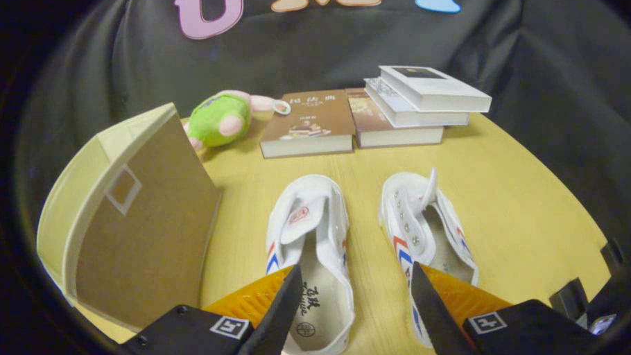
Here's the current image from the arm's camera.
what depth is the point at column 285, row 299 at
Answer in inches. Looks like 4.2in.
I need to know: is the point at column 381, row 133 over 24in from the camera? no
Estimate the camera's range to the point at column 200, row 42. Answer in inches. Around 24.1in.
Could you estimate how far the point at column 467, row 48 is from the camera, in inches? Close to 23.8in.
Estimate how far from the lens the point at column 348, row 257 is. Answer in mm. The depth is 250mm.
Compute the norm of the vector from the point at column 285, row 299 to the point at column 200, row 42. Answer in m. It comes to 0.925m.
